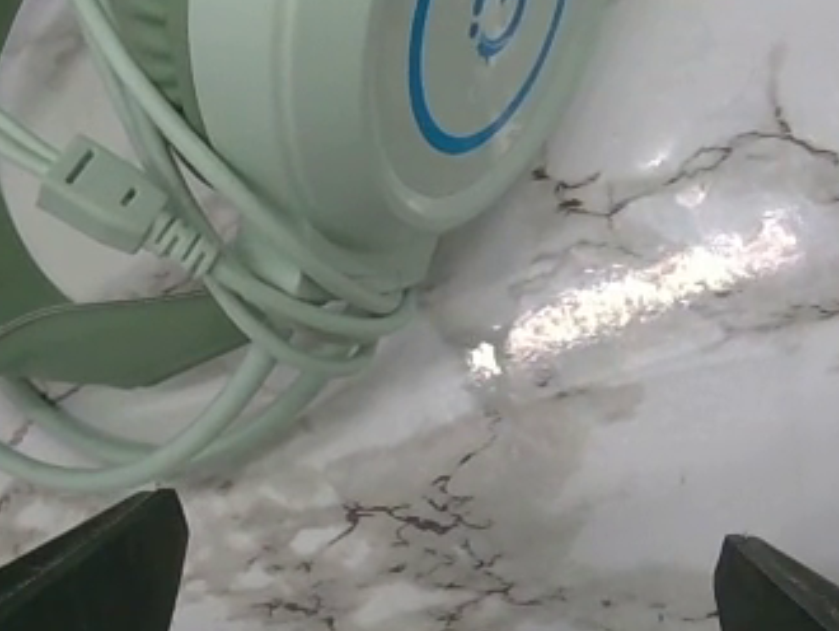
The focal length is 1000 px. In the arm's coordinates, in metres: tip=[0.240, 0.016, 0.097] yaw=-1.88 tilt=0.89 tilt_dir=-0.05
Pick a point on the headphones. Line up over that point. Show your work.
Headphones: at (344, 16)
Spot straight below the gripper: (561, 503)
Error right in the image ≈ -0.010 m
Error up in the image ≈ 0.079 m
Image right, in the arm's axes = (cos(yaw), sin(yaw)) = (cos(-1.88), sin(-1.88)) = (-0.304, -0.953)
Image up, in the arm's axes = (-sin(yaw), cos(yaw)) = (0.953, -0.304)
Move = error right × image right + error up × image up = -0.010 × (-0.304, -0.953) + 0.079 × (0.953, -0.304) = (0.078, -0.014) m
Target = tip + move = (0.240, 0.016) + (0.078, -0.014) = (0.318, 0.002) m
Distance to move = √(0.078² + (-0.014)²) = 0.079 m
Lined up before the move (within 0.02 m)? 0.079 ≥ 0.02, so no
